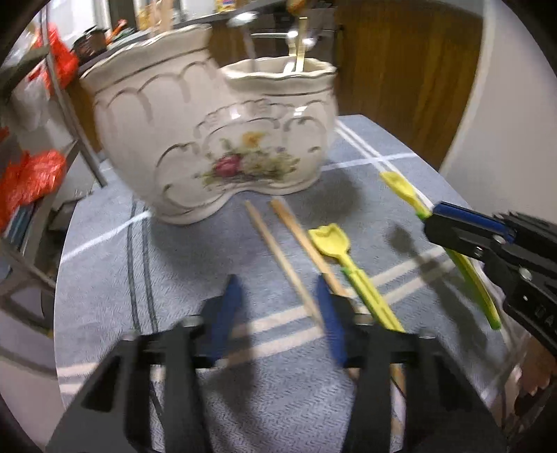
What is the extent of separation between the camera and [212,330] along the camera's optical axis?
7.4cm

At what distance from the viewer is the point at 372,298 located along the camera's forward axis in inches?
4.53

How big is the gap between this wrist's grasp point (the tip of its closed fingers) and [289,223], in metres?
0.05

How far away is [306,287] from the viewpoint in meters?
0.13

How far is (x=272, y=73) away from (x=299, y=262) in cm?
11.7

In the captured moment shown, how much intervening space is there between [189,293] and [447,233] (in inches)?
6.32

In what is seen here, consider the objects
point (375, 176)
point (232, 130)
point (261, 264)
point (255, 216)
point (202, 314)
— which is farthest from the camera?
point (375, 176)

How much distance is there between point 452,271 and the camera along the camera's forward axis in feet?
0.40

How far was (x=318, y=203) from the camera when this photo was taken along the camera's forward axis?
16.8 cm

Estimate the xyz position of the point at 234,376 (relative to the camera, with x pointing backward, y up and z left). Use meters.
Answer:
(-0.096, -0.081, 0.023)

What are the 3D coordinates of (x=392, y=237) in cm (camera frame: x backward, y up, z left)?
(-14.6, -0.6, -8.9)

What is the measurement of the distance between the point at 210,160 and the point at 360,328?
0.12 meters

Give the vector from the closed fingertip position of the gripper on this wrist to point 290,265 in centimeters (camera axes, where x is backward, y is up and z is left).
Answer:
(-0.6, 1.1, -1.0)

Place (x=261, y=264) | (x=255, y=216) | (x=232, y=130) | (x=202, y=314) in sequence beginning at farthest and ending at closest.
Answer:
(x=255, y=216), (x=261, y=264), (x=232, y=130), (x=202, y=314)

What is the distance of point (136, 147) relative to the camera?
0.297 ft

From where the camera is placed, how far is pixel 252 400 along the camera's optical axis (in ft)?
0.29

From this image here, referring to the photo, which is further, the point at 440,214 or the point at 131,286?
the point at 131,286

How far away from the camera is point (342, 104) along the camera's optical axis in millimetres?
514

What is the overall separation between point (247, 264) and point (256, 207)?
0.05 meters

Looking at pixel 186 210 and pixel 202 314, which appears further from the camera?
pixel 186 210

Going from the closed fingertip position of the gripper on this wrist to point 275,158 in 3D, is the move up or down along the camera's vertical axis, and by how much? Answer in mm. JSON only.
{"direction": "up", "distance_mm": 80}

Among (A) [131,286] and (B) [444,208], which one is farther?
(A) [131,286]

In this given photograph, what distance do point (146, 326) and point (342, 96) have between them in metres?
0.65

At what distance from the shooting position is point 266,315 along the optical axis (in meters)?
0.12

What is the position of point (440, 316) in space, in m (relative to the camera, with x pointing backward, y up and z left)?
(-0.104, -0.060, -0.113)

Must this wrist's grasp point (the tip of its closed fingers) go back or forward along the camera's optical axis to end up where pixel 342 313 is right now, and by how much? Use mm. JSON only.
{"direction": "back", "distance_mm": 47}

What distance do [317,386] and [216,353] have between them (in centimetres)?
6.5
